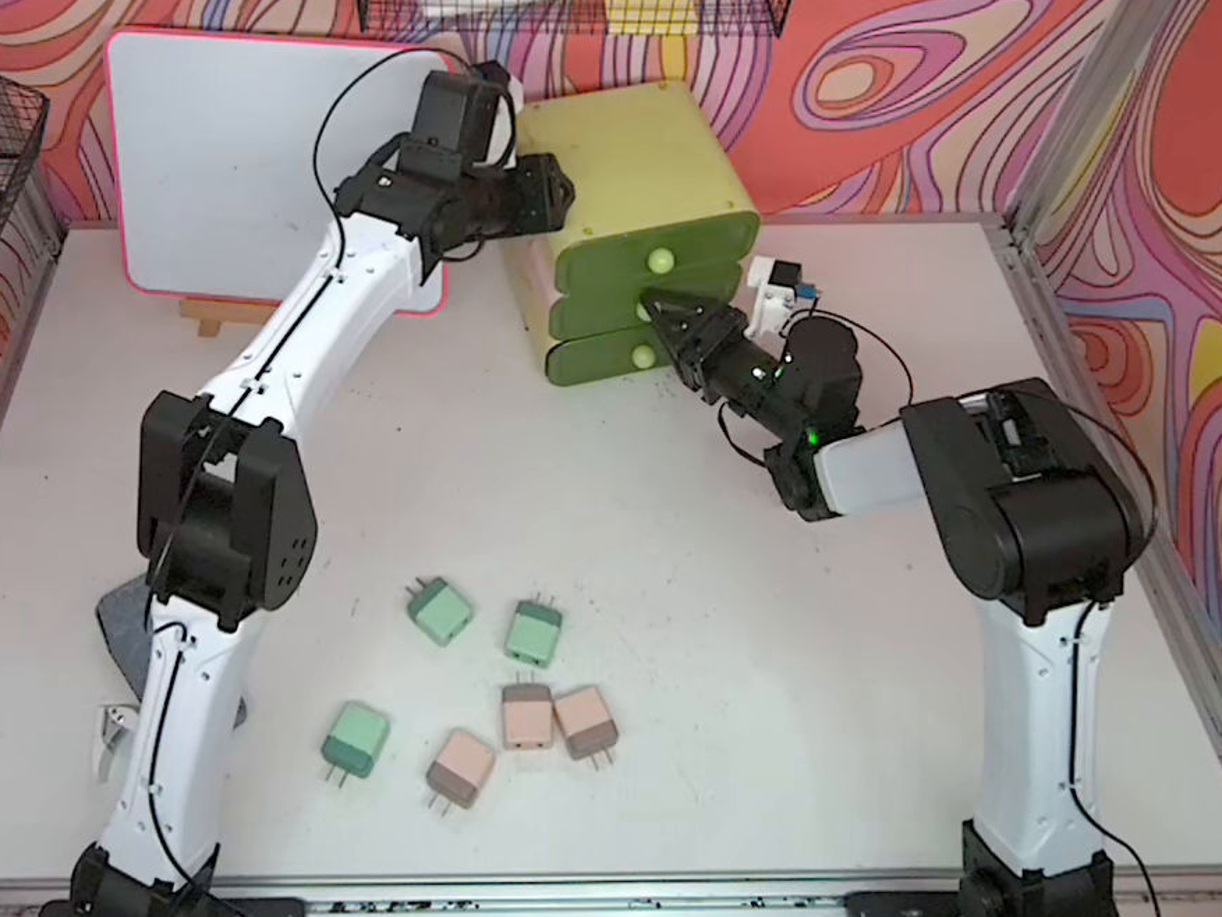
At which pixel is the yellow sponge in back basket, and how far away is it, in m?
(670, 2), 0.927 m
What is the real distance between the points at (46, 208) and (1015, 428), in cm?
104.9
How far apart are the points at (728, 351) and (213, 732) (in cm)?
53.5
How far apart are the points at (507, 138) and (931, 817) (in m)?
0.642
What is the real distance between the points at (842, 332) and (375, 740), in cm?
50.8
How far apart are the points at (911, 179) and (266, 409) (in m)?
0.931
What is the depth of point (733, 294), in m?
1.024
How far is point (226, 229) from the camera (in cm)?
105.2
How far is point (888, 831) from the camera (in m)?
0.818
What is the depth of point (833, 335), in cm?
84.0
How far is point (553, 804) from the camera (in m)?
0.823
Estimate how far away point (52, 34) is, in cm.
106.0
